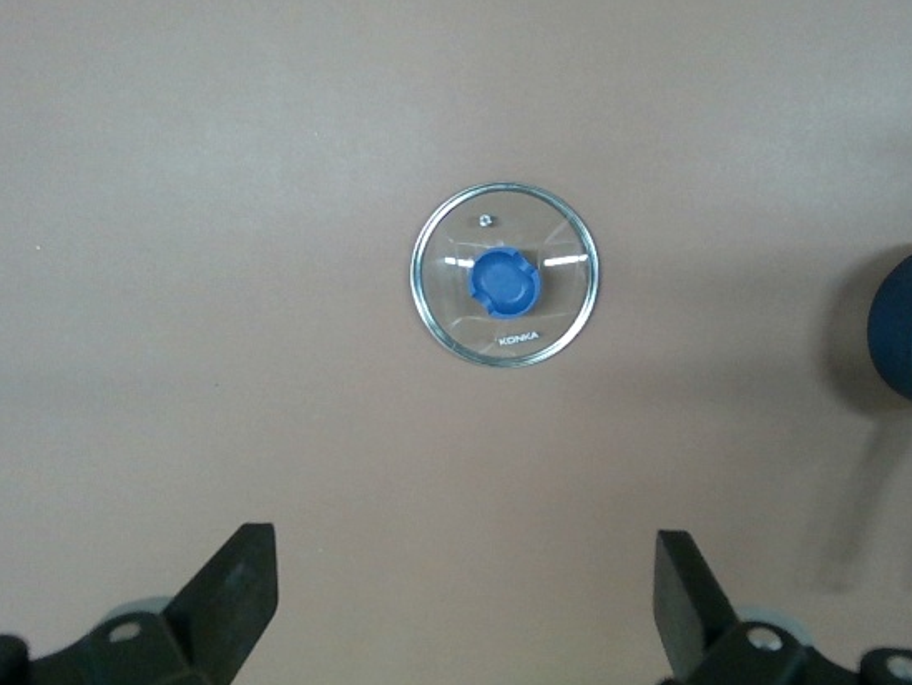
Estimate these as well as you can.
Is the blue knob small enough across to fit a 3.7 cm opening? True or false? false
